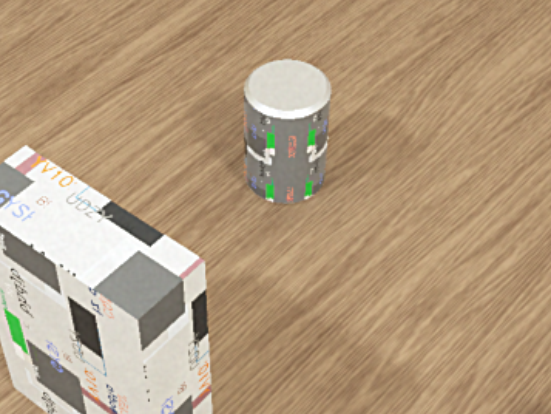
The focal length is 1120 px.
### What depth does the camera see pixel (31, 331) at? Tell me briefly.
Roughly 77.3 cm.

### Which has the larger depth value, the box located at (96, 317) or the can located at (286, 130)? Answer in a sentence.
The more distant is the can.

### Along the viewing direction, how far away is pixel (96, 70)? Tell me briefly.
Looks like 114.0 cm.

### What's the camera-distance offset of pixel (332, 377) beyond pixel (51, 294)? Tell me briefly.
17.6 cm.

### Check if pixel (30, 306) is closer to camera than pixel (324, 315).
yes

